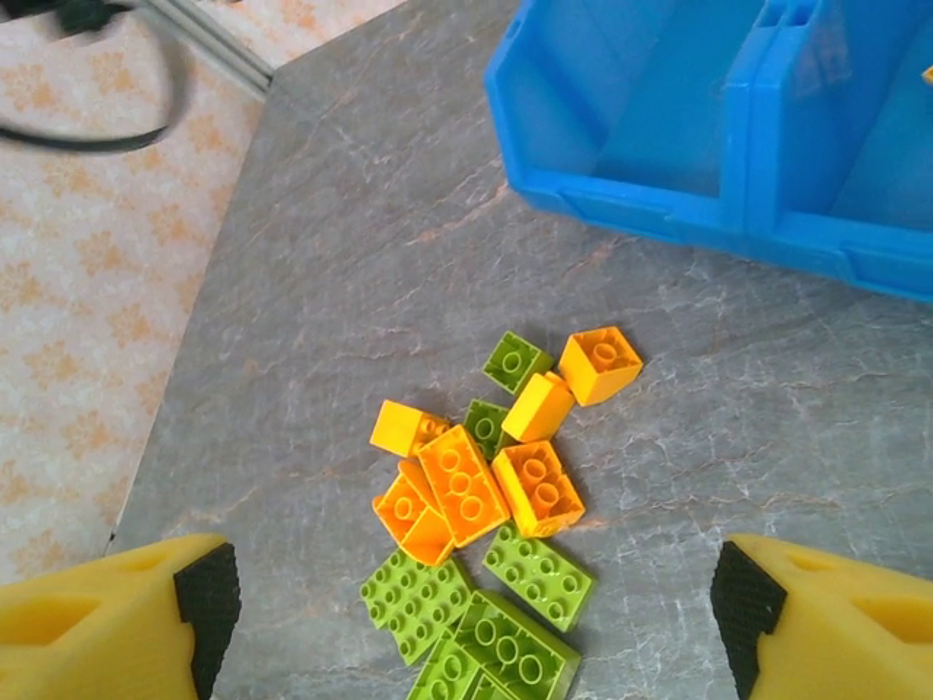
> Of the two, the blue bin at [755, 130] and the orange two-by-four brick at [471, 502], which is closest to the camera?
Closer: the blue bin
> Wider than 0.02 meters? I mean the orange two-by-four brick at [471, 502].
yes
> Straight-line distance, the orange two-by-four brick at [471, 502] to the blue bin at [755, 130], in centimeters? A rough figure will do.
About 23 centimeters apart.
